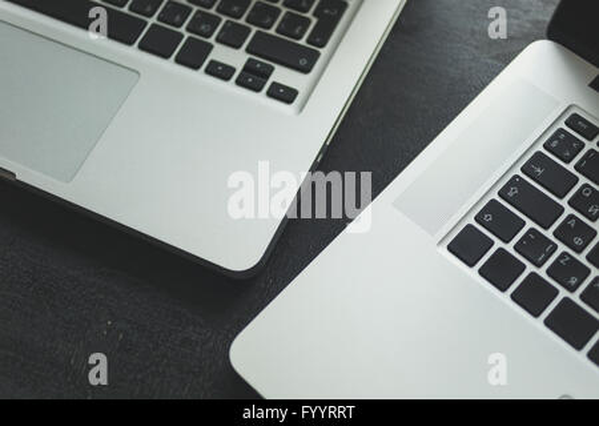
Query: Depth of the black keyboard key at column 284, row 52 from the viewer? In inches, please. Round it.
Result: 24 inches
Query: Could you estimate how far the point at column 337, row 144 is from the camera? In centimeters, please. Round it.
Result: 63 centimeters
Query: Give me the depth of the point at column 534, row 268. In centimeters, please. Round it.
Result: 55 centimeters
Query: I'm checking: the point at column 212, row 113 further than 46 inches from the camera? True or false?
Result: false
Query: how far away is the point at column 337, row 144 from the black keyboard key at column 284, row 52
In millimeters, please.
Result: 63 millimeters
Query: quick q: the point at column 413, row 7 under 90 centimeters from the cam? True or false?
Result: true
